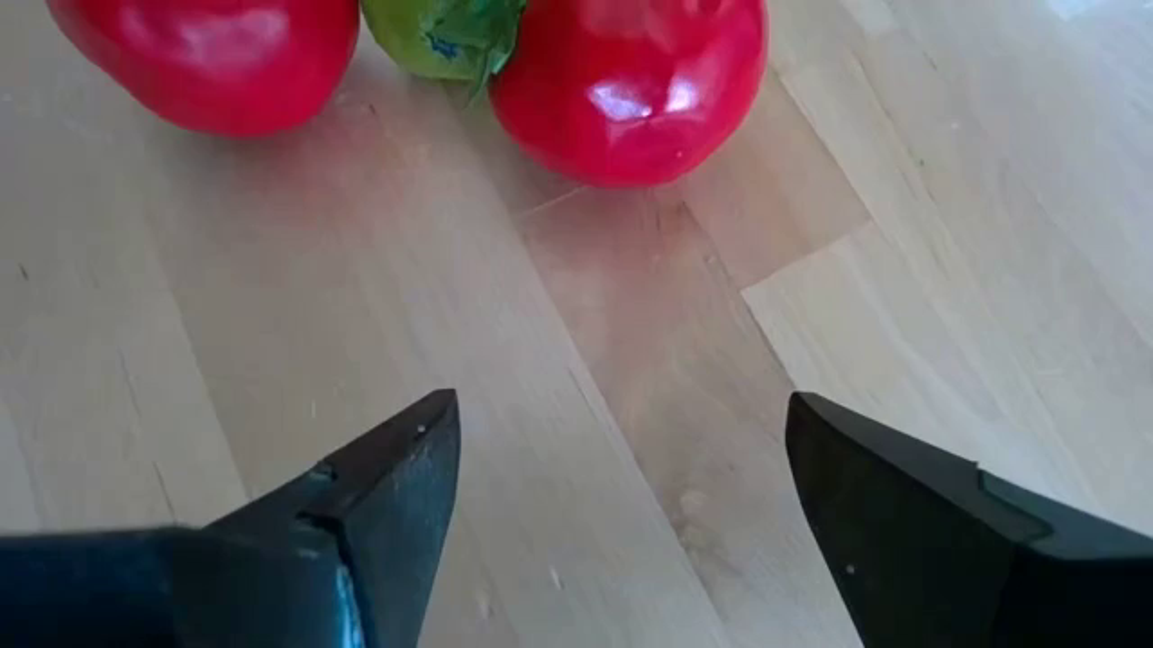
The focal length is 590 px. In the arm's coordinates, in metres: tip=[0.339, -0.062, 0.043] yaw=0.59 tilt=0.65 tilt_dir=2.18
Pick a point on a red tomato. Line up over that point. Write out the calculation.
Red tomato: pixel (622, 90)
Where the gripper would land: (620, 446)
Error right in the picture: about -0.001 m
Error up in the picture: about 0.073 m
Picture right, in the arm's axes = (cos(yaw), sin(yaw)) = (cos(0.59), sin(0.59)) = (0.831, 0.556)
Picture up, in the arm's axes = (-sin(yaw), cos(yaw)) = (-0.556, 0.831)
Move = error right * picture right + error up * picture up = -0.001 * (0.831, 0.556) + 0.073 * (-0.556, 0.831) = (-0.041, 0.060) m
Target = tip + move = (0.339, -0.062) + (-0.041, 0.060) = (0.298, -0.002) m
Distance to move = sqrt((-0.041)^2 + 0.060^2) = 0.073 m
Lined up before moving (within 0.02 m)? 0.073 >= 0.02, so no
